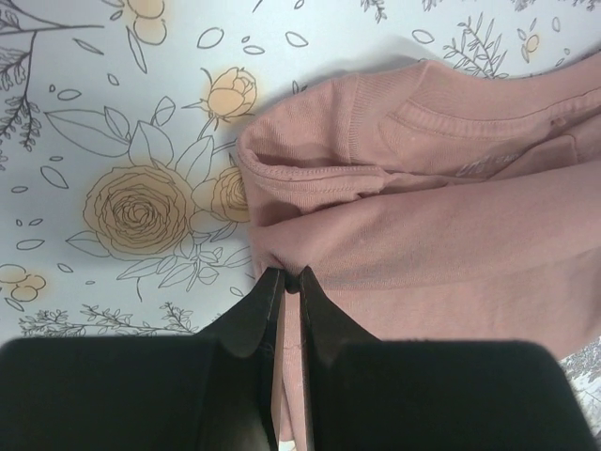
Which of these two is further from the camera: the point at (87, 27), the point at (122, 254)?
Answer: the point at (122, 254)
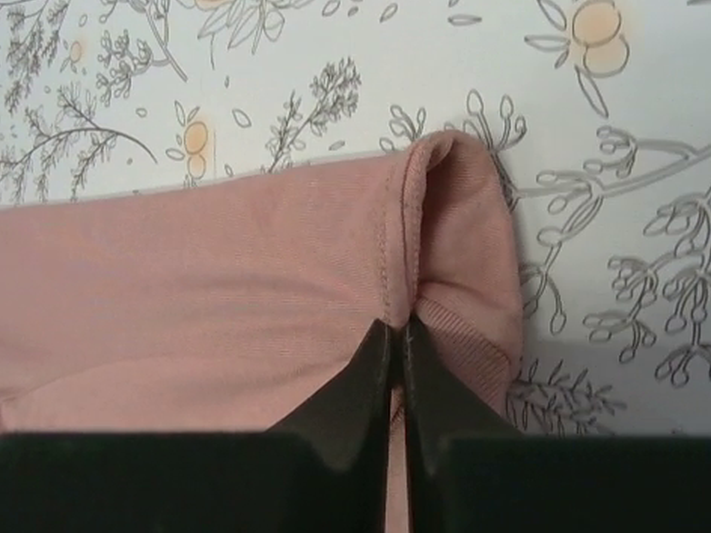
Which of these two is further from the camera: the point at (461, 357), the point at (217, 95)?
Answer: the point at (217, 95)
